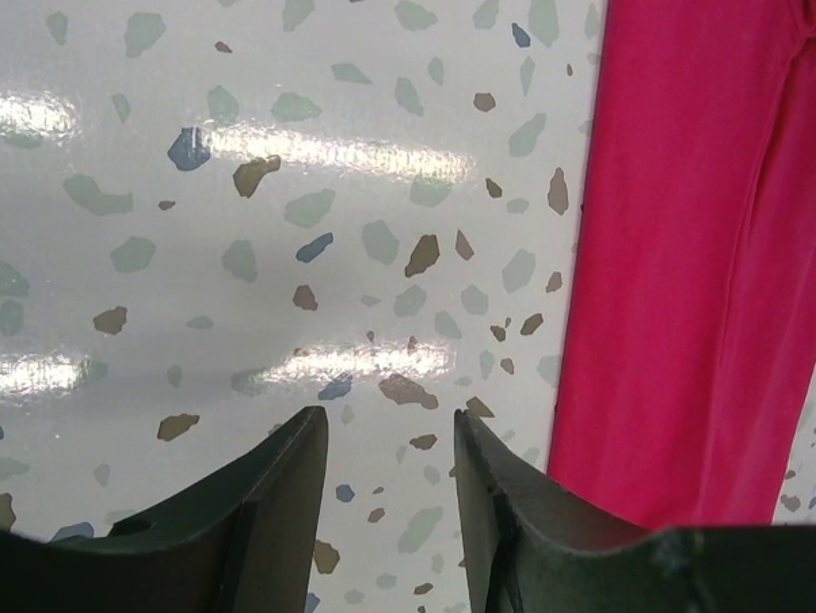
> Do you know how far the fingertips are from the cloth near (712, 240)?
23.1 centimetres
